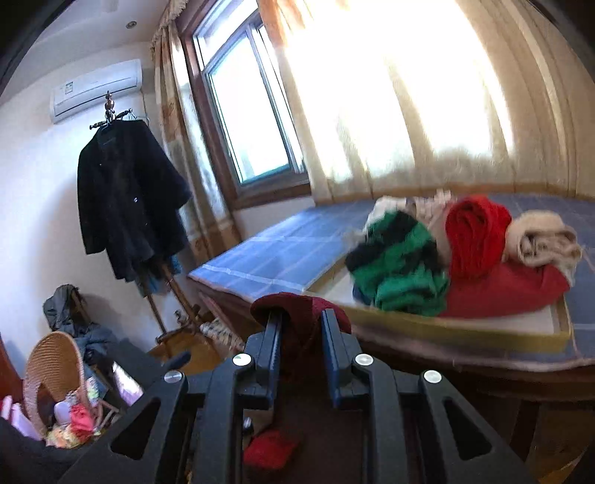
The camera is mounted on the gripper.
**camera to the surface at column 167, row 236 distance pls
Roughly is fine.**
It's roughly 1080 mm from the lens.

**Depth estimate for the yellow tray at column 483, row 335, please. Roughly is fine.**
That's 138 mm.

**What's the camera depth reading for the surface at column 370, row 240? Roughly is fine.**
Approximately 257 mm.

